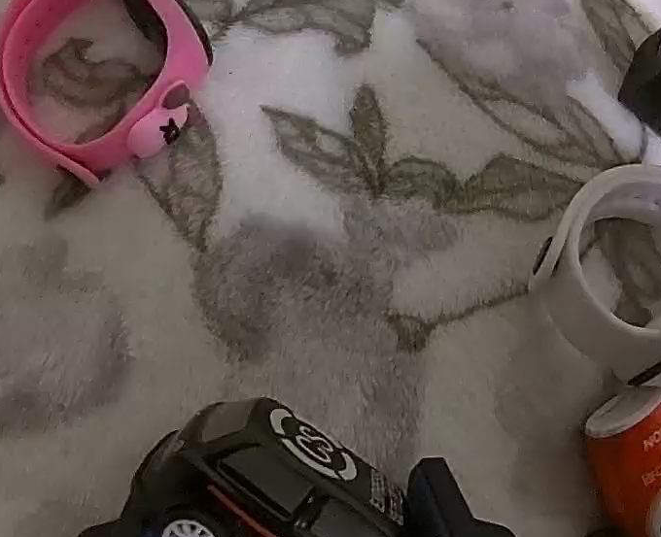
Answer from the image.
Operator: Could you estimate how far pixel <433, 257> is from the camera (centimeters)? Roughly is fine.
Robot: 14 centimeters
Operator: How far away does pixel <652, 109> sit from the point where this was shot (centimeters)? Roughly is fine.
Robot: 15 centimeters
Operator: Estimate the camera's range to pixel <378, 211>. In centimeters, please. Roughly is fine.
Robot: 14 centimeters
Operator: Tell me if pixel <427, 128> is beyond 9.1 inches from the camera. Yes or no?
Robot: no
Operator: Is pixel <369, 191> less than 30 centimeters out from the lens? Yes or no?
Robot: yes
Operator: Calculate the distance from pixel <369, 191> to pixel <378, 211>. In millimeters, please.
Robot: 5 millimeters
